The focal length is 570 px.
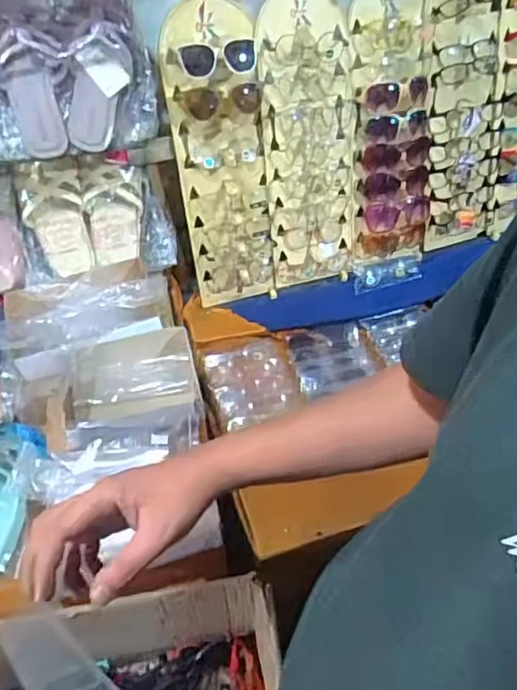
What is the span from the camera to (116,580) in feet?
1.404

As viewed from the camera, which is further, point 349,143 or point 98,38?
point 349,143

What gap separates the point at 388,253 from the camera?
3.894 feet

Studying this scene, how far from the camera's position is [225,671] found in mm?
887

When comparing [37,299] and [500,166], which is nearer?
[37,299]

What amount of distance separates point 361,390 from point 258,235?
24.49 inches

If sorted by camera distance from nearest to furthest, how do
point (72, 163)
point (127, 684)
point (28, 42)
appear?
point (28, 42)
point (127, 684)
point (72, 163)

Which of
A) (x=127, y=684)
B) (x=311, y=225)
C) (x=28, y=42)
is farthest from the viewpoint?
(x=311, y=225)

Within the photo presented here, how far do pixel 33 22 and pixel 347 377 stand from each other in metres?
0.748

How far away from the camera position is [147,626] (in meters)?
0.832

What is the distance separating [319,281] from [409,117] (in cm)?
36.2

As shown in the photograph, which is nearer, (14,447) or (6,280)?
(14,447)

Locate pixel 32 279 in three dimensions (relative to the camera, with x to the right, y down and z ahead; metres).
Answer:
(-0.392, -0.115, 1.029)

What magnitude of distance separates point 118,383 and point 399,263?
63.9 cm

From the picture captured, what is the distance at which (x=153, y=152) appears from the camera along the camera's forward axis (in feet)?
3.176

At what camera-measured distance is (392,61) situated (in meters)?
1.001

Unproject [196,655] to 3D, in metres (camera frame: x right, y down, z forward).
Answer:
(-0.094, 0.477, 0.897)

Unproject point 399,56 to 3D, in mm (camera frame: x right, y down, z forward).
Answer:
(255, -517, 1003)

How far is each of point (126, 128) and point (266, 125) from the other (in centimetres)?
25.4

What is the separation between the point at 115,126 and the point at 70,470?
0.496m

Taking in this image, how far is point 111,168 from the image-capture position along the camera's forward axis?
0.975m

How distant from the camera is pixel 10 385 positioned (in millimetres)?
924

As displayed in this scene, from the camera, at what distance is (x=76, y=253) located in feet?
3.316
